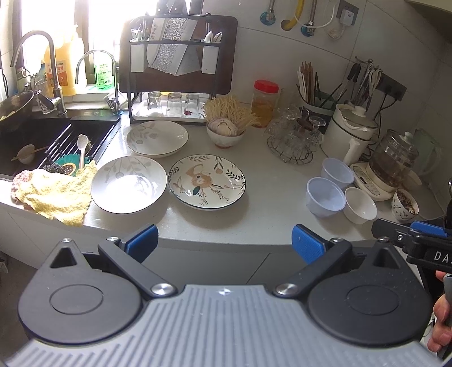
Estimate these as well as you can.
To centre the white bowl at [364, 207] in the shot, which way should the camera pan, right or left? right
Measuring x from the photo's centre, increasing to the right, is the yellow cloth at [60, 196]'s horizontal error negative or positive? negative
